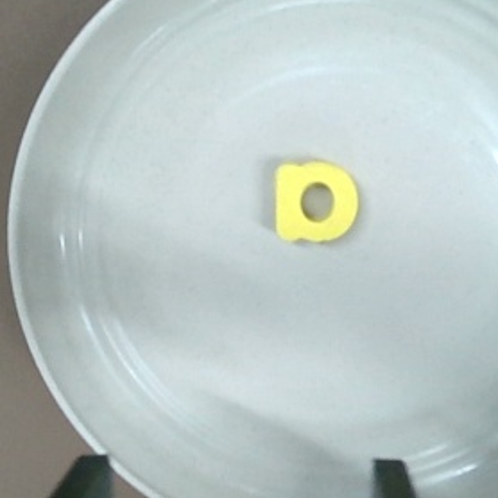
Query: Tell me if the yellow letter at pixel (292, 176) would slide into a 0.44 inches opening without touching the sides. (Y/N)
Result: N
